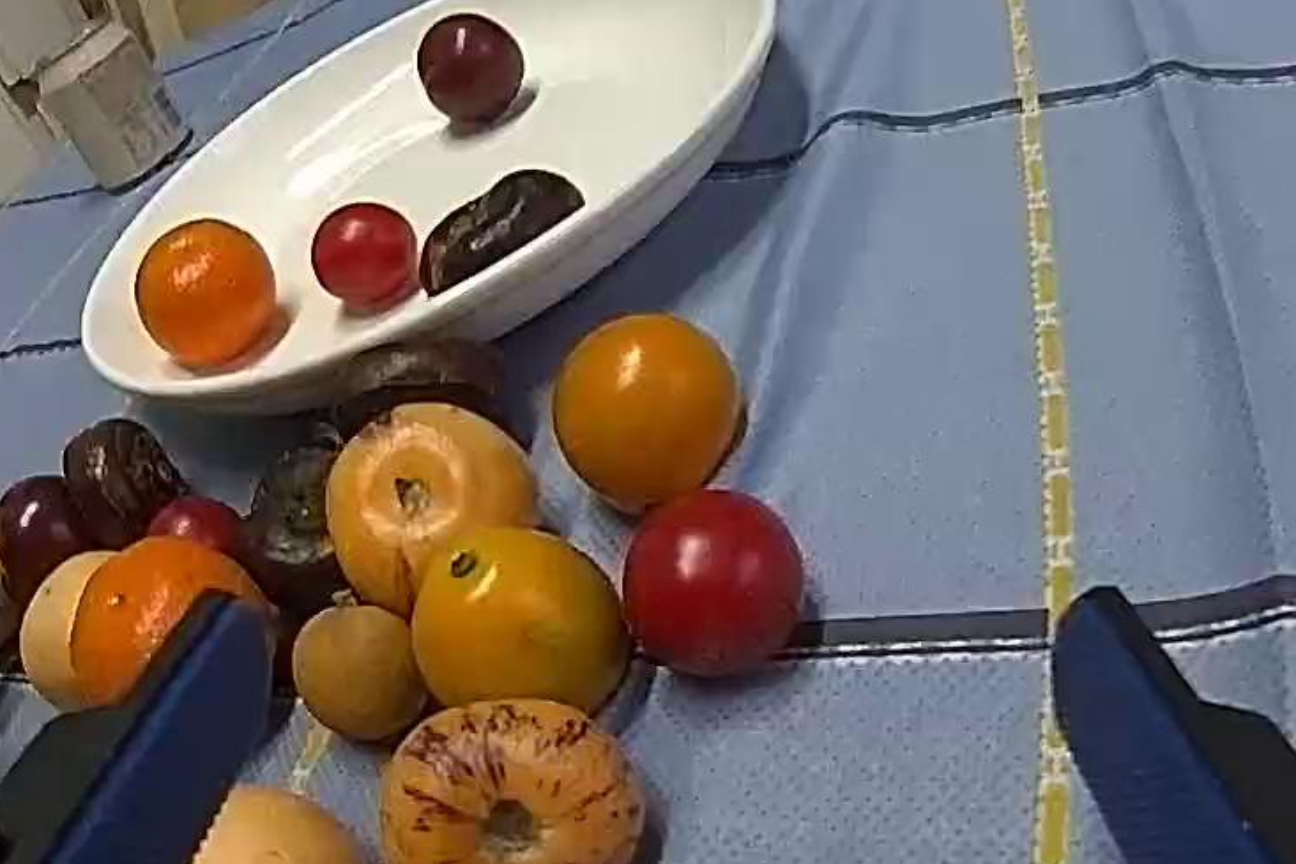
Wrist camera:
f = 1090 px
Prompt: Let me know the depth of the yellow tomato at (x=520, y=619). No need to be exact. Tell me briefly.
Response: 17 cm from the camera.

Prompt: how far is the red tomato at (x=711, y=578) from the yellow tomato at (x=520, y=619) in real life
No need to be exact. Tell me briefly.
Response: Around 3 cm, point to point.

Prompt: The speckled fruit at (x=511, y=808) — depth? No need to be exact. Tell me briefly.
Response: Somewhere near 15 cm.

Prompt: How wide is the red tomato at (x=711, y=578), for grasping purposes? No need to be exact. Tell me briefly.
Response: About 3 cm.

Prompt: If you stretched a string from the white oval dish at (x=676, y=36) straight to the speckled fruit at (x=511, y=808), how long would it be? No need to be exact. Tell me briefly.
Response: Roughly 29 cm in a straight line.

